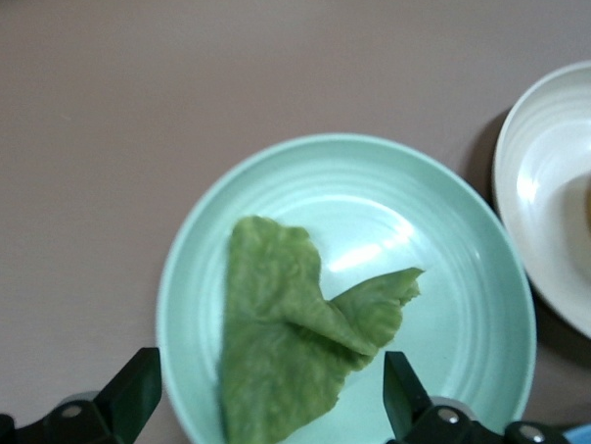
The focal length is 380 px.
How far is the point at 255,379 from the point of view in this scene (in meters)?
0.190

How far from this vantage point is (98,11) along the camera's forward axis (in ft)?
0.862

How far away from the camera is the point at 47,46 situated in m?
0.251

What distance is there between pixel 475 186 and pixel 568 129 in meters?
0.079

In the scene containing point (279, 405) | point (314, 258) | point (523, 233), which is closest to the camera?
point (279, 405)

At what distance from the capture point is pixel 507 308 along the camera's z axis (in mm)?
210

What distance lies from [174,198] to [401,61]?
187 mm

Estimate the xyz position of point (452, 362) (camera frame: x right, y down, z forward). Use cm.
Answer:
(8.9, 7.9, 21.2)

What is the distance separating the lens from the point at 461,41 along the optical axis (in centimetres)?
28.4

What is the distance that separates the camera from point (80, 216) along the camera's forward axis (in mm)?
223

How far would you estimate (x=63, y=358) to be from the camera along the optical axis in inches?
7.92

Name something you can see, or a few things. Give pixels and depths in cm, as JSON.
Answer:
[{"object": "lettuce", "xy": [289, 350], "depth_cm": 19.7}]

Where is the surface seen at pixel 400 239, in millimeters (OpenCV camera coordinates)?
(64, 11, 229)

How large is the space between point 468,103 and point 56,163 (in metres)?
0.276

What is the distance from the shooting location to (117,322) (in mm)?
209

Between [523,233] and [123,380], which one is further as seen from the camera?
[523,233]

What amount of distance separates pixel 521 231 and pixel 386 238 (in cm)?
8.6

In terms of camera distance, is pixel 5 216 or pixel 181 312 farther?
pixel 5 216
